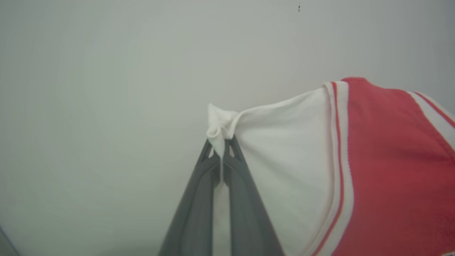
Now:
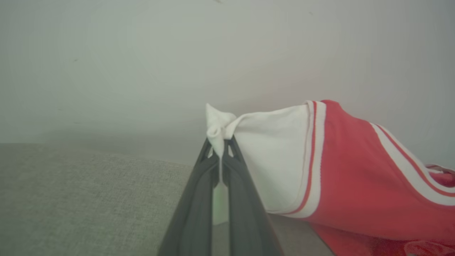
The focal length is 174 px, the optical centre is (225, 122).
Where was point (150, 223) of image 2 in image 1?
out of view
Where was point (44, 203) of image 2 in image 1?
out of view
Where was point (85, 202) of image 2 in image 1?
out of view
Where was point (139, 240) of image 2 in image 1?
out of view
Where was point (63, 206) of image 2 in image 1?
out of view
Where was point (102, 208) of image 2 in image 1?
out of view
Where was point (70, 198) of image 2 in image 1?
out of view
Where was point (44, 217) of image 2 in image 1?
out of view
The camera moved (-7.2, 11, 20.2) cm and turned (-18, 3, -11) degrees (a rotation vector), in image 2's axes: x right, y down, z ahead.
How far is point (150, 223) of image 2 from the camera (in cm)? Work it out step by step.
Same point in image 1: out of view, so can't triangulate
Depth by eye ≈ 15.0 cm
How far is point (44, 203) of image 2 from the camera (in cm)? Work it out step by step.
Same point in image 1: out of view, so can't triangulate
Depth by eye ≈ 14.3 cm
